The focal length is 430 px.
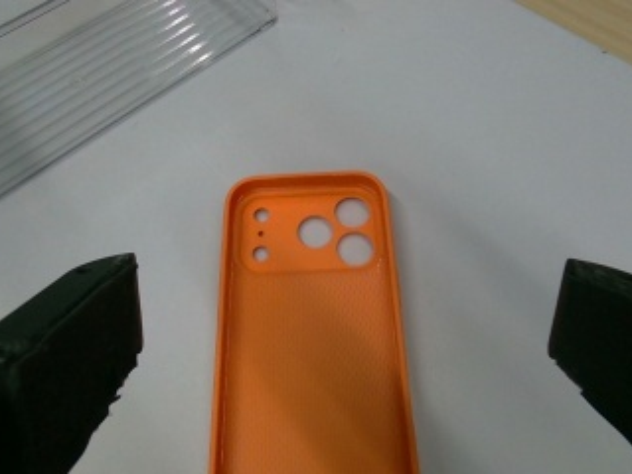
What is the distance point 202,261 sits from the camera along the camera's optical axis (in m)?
0.21

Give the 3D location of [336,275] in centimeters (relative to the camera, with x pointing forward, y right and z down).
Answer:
(19.8, 0.9, 1.8)

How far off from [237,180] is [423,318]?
0.12m

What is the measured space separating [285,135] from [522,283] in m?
0.14

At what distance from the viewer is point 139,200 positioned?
0.22 m

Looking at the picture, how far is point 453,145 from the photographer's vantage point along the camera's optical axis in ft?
0.75

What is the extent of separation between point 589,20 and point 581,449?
0.913ft

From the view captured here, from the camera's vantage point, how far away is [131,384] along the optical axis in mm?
182

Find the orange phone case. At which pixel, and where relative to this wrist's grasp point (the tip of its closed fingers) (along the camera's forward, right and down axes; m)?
[315, 326], offset (0.076, -0.006, 0.033)

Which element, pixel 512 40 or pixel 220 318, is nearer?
pixel 220 318

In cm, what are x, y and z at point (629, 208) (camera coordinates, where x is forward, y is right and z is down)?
(20.7, 14.8, -1.4)

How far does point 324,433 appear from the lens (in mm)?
169

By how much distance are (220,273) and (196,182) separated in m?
0.06

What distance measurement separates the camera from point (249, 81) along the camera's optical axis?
257 millimetres

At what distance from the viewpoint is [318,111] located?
244 millimetres

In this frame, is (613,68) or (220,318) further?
(613,68)

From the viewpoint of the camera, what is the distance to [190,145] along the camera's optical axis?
0.24 meters

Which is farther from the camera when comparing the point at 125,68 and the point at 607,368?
the point at 125,68
